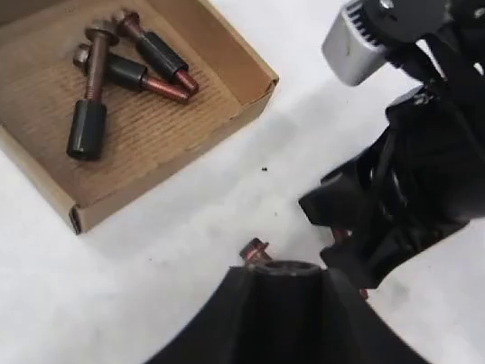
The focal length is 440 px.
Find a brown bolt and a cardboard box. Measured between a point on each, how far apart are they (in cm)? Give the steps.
Brown bolt: at (99, 32), depth ≈ 27.9 cm
Cardboard box: at (156, 135), depth ≈ 29.4 cm
Gap in the image plane ≈ 6.9 cm
Depth gap = 29.4 − 27.9 = 1.5 cm
Total distance = √(gap in the image plane² + depth gap²) = √(6.9² + 1.5²) = 7.1 cm
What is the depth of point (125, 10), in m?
0.303
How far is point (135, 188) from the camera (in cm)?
25.4
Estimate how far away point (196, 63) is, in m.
0.324
